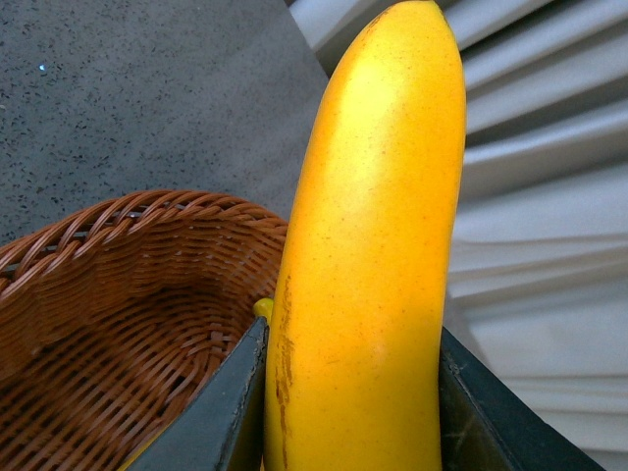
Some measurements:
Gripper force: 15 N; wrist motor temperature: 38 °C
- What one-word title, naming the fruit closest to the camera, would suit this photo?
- Banana
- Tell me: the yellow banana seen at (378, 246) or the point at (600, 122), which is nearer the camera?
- The yellow banana seen at (378, 246).
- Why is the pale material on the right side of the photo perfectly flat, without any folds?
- It isn't flat; the pale material on the right has many folds or ridges.
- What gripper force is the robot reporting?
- The gripper force is reported as 15 N.
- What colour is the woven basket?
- The woven basket is brown.
